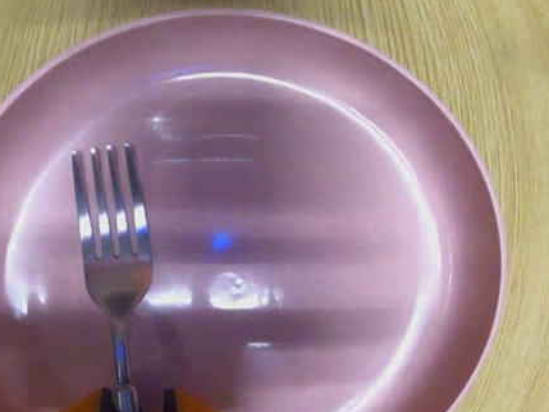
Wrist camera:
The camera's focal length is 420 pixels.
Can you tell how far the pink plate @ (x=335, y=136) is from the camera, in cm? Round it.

Around 16 centimetres.

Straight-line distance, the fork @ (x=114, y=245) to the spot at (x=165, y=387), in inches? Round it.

Around 3 inches.

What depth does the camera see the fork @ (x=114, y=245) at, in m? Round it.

Around 0.14 metres.

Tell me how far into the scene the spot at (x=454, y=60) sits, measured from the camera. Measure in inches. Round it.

Around 8 inches.

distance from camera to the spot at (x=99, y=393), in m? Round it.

Around 0.12 metres.

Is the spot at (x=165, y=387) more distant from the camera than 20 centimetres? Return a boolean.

False

